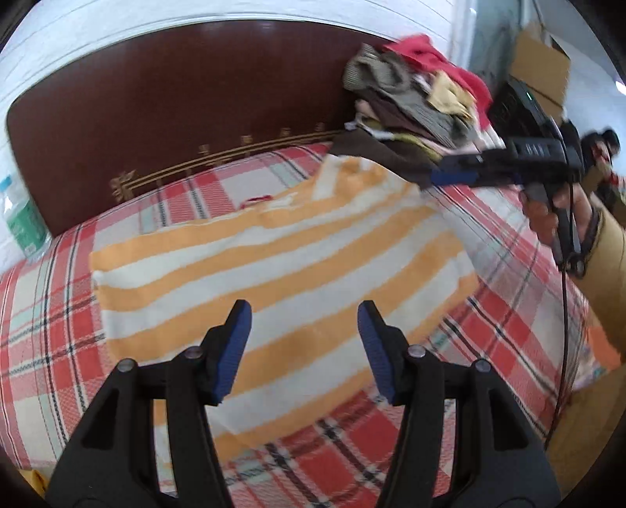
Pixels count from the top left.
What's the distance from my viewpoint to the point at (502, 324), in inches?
About 7.5 inches.
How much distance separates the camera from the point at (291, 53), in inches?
About 11.3 inches.
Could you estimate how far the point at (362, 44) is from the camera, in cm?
About 32.2 centimetres.
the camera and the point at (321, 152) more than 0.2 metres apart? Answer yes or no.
Yes.
